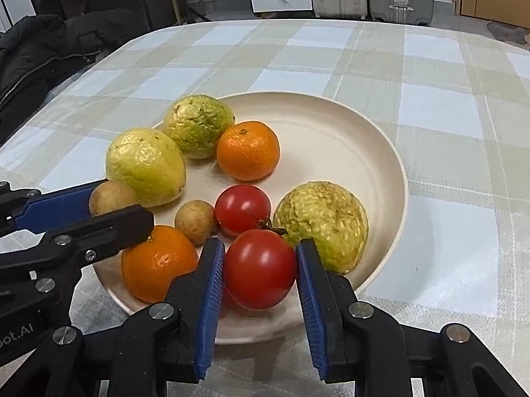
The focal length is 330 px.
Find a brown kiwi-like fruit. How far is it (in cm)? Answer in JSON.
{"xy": [111, 198], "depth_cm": 16.5}
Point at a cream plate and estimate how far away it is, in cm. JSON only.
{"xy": [354, 133], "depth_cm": 22.7}
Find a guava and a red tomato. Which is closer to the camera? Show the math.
Guava: pixel (320, 218), depth ~ 14.2 cm
Red tomato: pixel (259, 268), depth ~ 11.2 cm
Comparison: 11.2 < 14.2
Closer to the camera: red tomato
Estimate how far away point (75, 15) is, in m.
2.082
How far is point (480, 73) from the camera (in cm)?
29.5
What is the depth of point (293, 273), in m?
0.117
